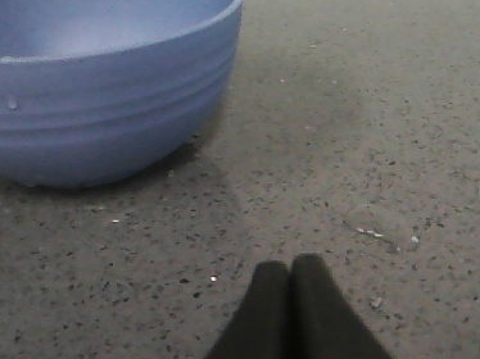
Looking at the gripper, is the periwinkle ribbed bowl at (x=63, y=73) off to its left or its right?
Should be left.
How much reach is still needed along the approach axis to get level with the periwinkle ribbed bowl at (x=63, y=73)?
Approx. 10.0 cm.
